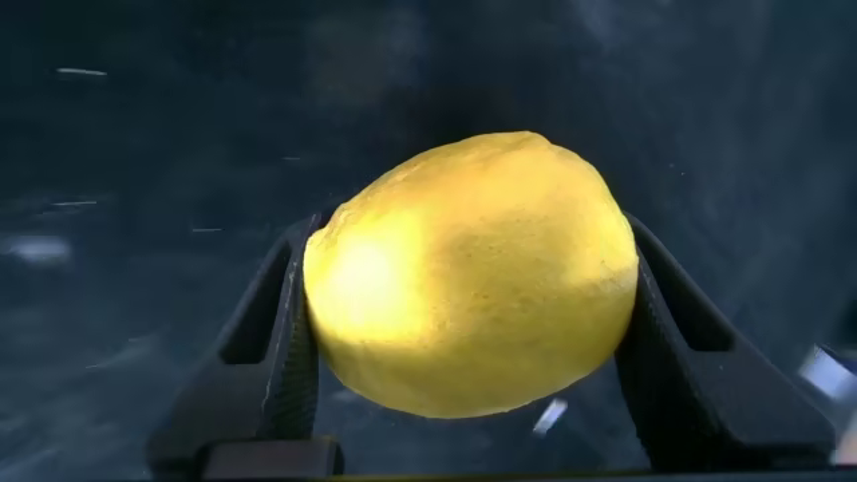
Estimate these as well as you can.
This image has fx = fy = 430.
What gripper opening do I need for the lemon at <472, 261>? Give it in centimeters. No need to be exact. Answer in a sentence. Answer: The estimated width of the lemon at <472, 261> is 7 centimeters.
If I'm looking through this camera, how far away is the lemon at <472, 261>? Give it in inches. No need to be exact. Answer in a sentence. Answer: The range from the camera to the lemon at <472, 261> is 3 inches.
